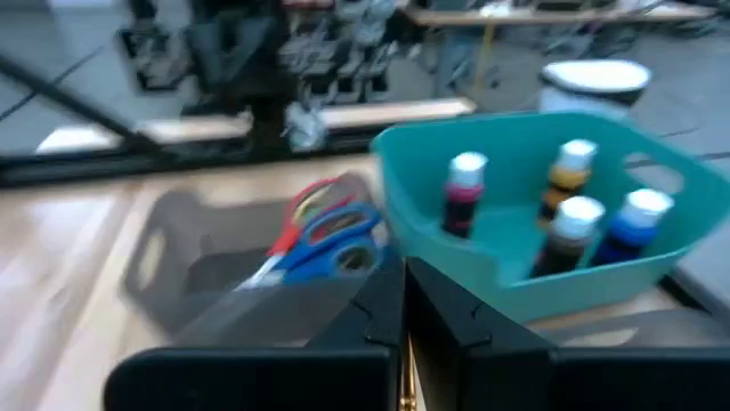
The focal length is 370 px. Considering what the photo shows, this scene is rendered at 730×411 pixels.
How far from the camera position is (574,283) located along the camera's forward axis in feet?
0.901

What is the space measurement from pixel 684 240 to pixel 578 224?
0.348 feet

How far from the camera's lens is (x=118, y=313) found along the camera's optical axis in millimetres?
319

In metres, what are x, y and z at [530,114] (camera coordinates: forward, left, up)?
(0.387, -0.174, 0.098)

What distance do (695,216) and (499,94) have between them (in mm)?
2951

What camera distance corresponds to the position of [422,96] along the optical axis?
290.0 cm

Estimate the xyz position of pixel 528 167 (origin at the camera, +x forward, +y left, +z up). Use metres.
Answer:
(0.420, -0.186, 0.046)

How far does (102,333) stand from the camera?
303 mm

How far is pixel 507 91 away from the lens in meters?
3.013

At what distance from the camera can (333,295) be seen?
28.2 centimetres

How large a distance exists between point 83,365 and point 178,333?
0.082 meters

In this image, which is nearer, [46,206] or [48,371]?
[48,371]

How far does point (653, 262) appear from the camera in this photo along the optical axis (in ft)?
0.926

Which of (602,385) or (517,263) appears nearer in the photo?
(602,385)

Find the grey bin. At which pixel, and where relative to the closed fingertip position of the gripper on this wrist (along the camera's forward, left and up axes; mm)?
(228,268), offset (250, 147, -42)

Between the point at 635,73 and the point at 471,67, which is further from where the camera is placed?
the point at 471,67

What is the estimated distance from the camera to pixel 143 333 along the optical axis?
0.996 feet

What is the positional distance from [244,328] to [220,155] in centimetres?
29.6
